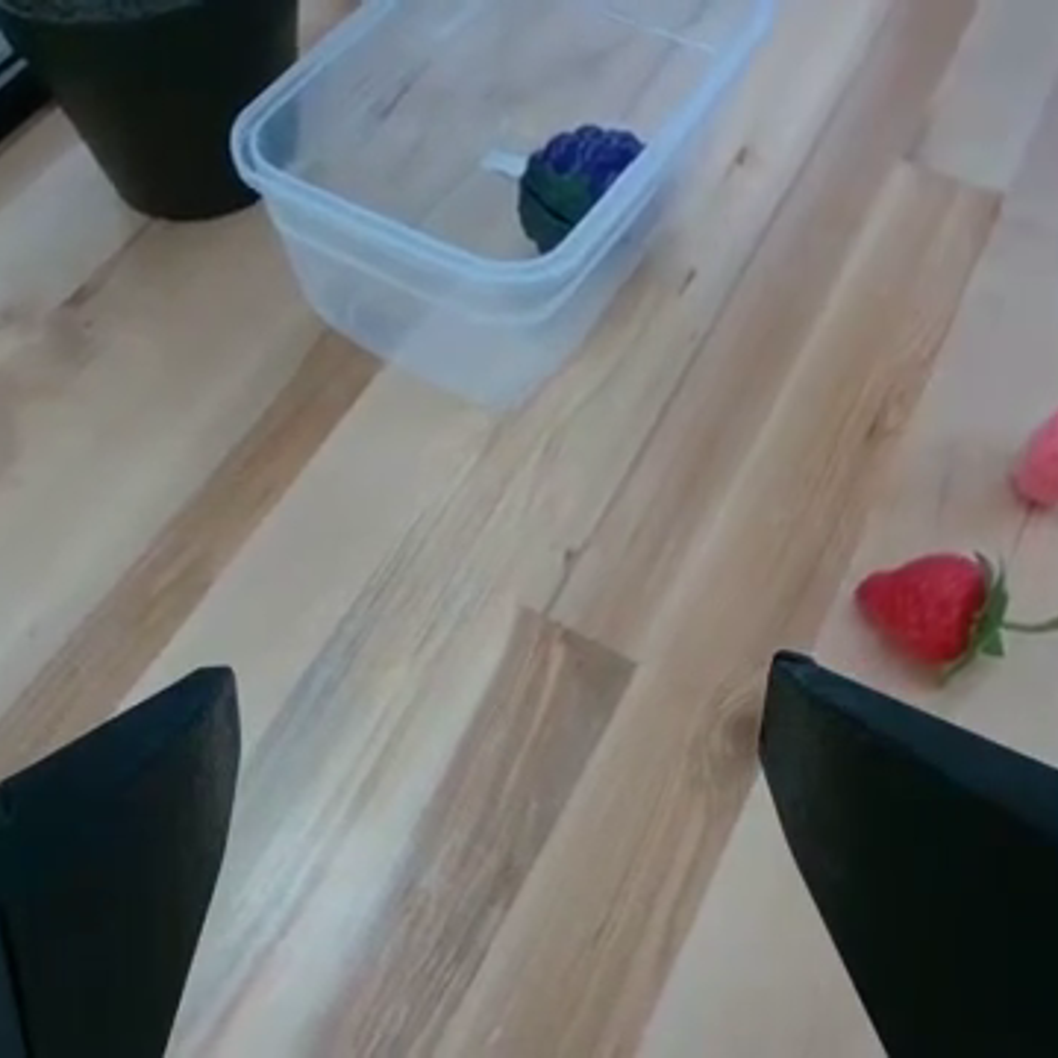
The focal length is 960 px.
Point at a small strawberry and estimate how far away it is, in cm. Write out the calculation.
Location: (936, 603)
Opposite edges: (945, 555), (983, 653)
Apparent span = √((983 - 945)² + (653 - 555)²) = 105 px
Physical span ≈ 3.0 cm
Distance from the camera = focal length × physical span / apparent span = 960 × 3.0 / 105 = 27.4 cm
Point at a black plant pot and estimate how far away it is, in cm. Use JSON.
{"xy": [151, 69], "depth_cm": 32.4}
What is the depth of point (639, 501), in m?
0.321
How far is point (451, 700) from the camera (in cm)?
28.9
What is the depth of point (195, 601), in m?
0.311
